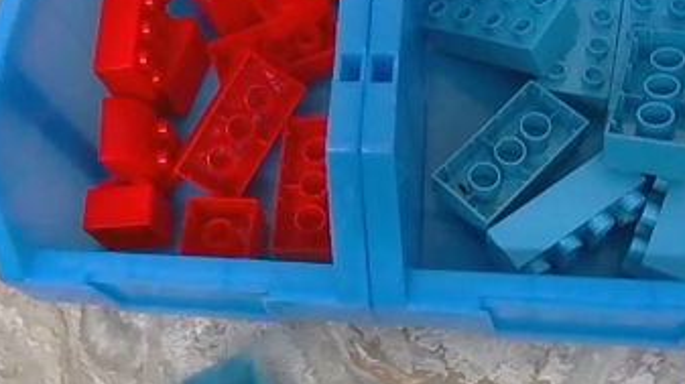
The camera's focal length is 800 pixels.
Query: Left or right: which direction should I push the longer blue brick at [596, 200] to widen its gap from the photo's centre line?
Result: Right.
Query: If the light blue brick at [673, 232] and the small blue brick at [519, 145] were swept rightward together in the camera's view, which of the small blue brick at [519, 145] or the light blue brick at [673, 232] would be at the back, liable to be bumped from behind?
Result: The small blue brick.
